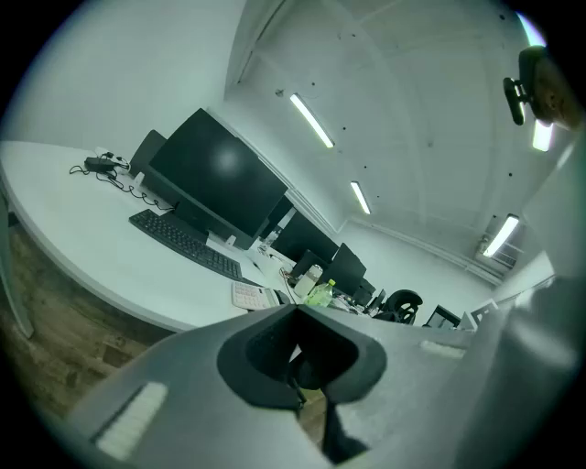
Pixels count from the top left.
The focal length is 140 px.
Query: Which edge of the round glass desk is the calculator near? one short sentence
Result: The desk isn't glass, it has an opaque white top, and the calculator is near its front edge by the gripper.
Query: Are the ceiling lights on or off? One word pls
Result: On
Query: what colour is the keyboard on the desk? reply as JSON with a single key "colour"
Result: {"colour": "black"}
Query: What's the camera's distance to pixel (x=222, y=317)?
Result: 0.27m
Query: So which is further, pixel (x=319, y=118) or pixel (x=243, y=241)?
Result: Pixel (x=319, y=118)
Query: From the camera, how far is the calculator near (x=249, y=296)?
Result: 0.40m
